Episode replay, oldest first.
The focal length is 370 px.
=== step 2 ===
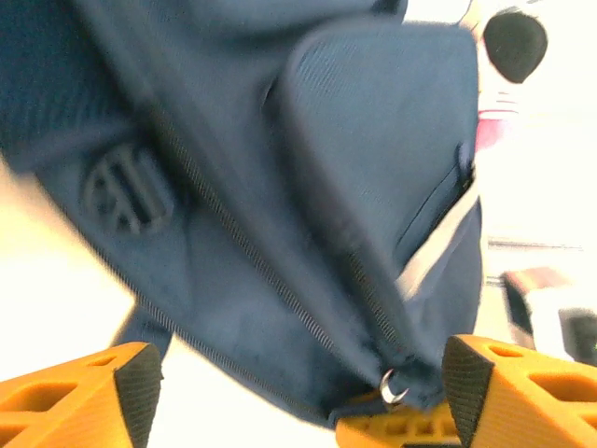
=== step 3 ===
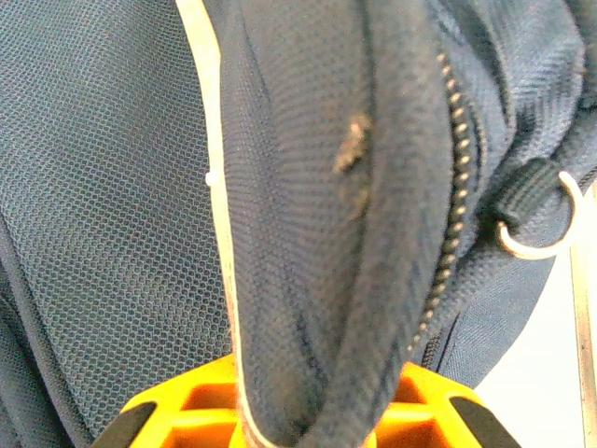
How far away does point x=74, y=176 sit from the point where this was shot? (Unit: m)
The image puts point x=74, y=176 at a depth of 0.133 metres.

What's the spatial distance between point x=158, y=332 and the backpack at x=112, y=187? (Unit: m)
The backpack at x=112, y=187 lies at a distance from point x=158, y=332 of about 0.057 metres.

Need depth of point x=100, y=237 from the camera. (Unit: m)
The range from the camera to point x=100, y=237 is 0.126 metres.

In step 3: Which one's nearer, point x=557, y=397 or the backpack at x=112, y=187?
From the camera's viewpoint, the closer of point x=557, y=397 and the backpack at x=112, y=187 is the backpack at x=112, y=187.

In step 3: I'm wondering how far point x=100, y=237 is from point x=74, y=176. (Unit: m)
Point x=74, y=176 and point x=100, y=237 sit about 0.027 metres from each other.

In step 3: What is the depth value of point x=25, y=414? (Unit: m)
The range from the camera to point x=25, y=414 is 0.118 metres.

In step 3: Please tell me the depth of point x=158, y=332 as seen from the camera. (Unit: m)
From where the picture was taken, point x=158, y=332 is about 0.117 metres away.

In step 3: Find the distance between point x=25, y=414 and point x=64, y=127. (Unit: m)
The distance of point x=25, y=414 from point x=64, y=127 is about 0.102 metres.

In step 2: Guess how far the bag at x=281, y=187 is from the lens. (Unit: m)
The bag at x=281, y=187 is at a depth of 0.140 metres.

